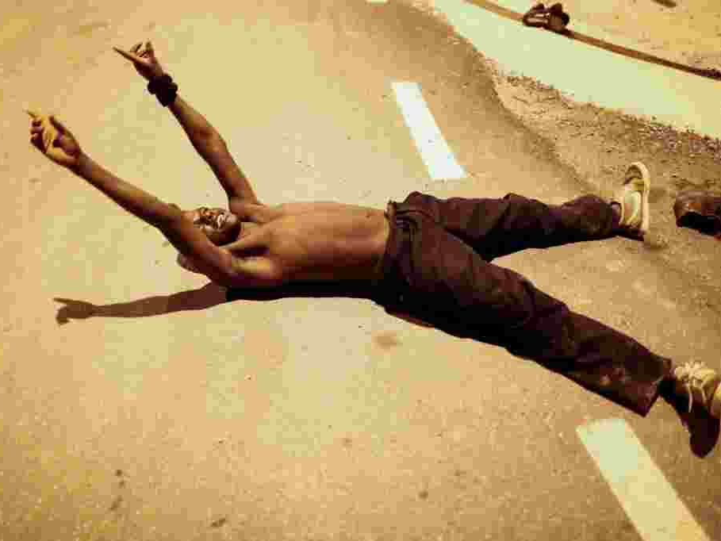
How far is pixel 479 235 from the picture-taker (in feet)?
8.35

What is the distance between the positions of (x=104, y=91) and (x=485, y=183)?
278 cm

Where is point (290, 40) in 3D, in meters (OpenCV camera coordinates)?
(-0.55, -1.83, 4.42)

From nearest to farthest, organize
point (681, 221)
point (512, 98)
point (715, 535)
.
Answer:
point (715, 535), point (681, 221), point (512, 98)

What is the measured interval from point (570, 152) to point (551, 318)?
5.16 feet

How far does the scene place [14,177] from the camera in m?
3.39

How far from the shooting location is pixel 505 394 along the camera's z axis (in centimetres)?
225

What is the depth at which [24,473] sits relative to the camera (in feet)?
7.05

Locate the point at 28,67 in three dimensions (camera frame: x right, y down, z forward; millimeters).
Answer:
(-2512, -1542, 4245)

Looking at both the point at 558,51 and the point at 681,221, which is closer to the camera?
the point at 681,221

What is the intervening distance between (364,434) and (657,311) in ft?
4.74

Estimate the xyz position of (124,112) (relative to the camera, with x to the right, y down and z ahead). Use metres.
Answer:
(-1.60, -1.07, 3.78)

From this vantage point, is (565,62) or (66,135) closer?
(66,135)

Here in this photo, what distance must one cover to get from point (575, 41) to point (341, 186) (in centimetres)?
253

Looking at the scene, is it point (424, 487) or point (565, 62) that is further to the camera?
point (565, 62)

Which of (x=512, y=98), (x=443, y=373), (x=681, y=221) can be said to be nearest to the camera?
(x=443, y=373)

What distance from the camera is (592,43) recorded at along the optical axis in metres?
4.33

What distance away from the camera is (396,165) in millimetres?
3303

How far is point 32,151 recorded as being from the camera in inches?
140

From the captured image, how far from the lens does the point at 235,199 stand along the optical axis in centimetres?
255

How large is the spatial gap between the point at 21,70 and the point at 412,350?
378cm

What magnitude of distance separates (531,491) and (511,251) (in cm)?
119

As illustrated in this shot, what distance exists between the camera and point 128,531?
6.50 feet
